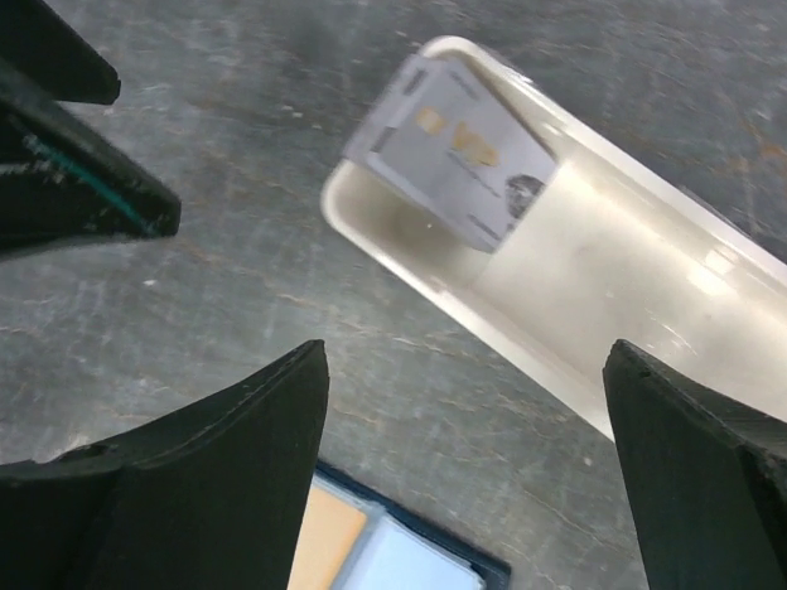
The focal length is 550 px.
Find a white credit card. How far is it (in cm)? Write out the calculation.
Location: (442, 141)
Edge pixels: (418, 203), (495, 96)
Size in the image = sqrt((495 - 418)^2 + (203 - 96)^2) = 132 px
True size: about 6.0 cm
Distance from the camera = focal length * true size / size in the image = 550 * 6.0 / 132 = 25.0 cm
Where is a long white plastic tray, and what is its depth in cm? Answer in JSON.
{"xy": [621, 262], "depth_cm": 27.5}
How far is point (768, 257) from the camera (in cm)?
21.1
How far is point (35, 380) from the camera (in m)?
0.330
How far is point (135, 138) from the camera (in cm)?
32.2
